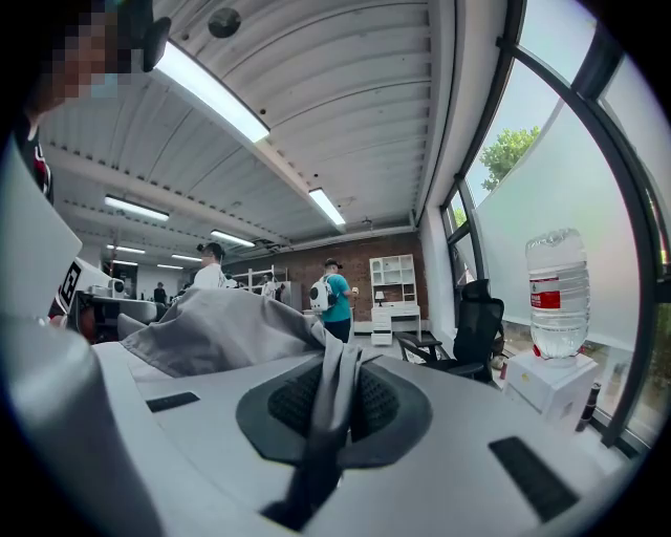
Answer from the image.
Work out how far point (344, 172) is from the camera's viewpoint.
226.4 cm

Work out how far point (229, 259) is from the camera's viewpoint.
568.0 cm

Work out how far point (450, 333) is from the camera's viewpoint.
234.9 cm

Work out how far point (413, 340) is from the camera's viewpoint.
153.1 cm

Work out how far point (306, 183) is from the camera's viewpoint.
244.8 cm

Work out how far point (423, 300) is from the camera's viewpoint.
380.5 cm

